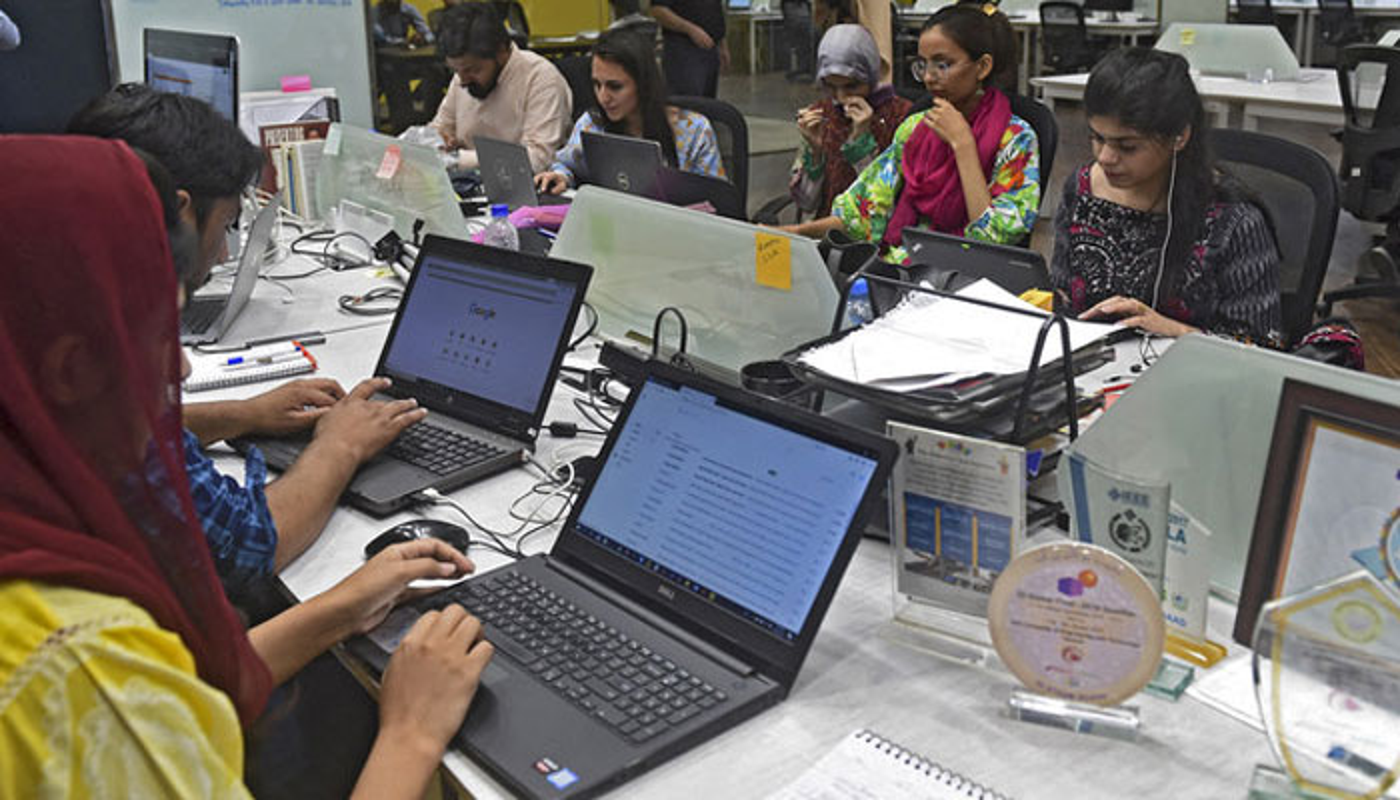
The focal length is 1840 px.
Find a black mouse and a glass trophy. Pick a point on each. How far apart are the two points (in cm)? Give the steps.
Black mouse: pixel (419, 533), depth: about 191.5 cm
Glass trophy: pixel (1077, 637), depth: about 162.0 cm
Offset across the image: about 62.7 cm
Depth offset = 191.5 - 162.0 = 29.5 cm
Straight-line distance = sqrt(offset across the image^2 + depth offset^2) = sqrt(62.7^2 + 29.5^2) = 69.3 cm
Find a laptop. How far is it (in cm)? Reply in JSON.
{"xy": [465, 371], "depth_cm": 222.3}
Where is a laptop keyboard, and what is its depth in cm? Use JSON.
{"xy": [585, 657], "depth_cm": 171.1}
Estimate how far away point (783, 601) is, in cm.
167.8
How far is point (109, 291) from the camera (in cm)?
139.7
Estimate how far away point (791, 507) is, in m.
1.693
